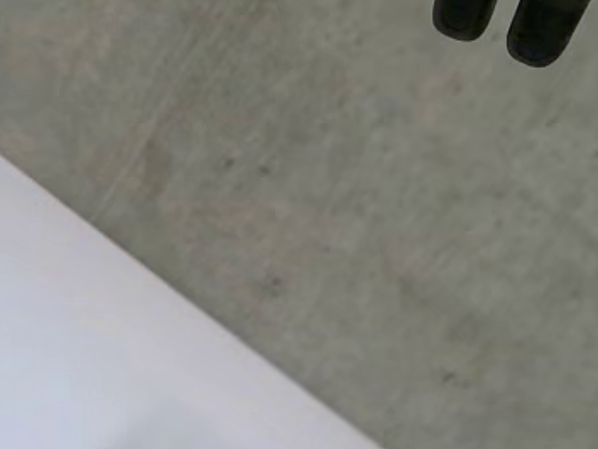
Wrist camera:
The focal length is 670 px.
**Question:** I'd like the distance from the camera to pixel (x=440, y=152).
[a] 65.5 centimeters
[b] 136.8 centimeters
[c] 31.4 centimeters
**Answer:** a

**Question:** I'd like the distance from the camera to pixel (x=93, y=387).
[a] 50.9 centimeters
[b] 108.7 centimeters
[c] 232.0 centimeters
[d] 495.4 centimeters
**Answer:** a

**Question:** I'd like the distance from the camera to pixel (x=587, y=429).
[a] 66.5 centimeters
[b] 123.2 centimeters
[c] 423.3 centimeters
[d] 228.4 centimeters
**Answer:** a

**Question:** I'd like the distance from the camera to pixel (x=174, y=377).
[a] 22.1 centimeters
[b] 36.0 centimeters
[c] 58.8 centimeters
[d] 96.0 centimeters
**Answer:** c

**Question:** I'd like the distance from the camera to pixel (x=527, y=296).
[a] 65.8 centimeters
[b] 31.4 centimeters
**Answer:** a

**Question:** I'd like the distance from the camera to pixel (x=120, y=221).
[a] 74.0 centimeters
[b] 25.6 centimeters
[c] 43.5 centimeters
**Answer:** a

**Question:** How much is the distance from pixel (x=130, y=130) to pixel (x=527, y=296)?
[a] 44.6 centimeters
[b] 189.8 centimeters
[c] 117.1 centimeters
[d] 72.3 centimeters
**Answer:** a

